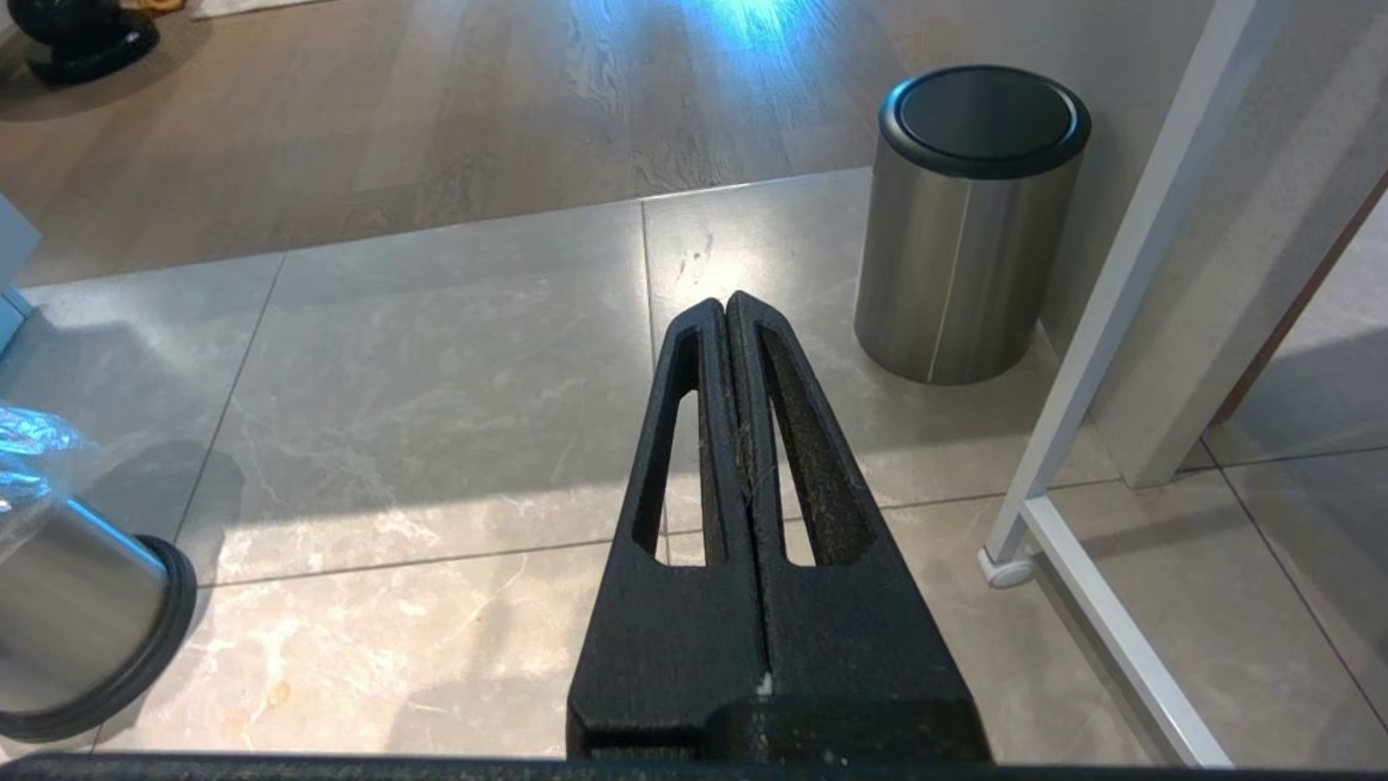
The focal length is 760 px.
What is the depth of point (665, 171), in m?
1.260
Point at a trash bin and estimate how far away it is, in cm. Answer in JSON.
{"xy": [982, 124], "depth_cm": 75.9}
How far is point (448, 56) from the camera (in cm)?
161.1
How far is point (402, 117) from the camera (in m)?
1.472
